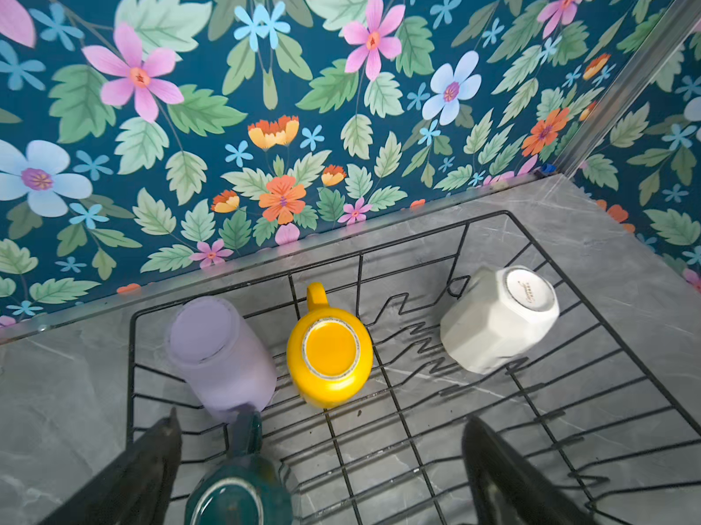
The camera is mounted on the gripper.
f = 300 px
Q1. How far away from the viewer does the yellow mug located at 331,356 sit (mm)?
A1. 258 millimeters

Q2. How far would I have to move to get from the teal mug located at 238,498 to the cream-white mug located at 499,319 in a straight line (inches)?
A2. 10.2 inches

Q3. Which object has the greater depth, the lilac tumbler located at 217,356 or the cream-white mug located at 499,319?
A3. the cream-white mug

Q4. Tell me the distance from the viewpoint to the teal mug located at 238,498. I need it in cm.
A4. 18.7 centimeters

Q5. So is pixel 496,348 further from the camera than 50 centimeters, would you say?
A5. no

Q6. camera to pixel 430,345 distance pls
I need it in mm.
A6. 408 millimeters

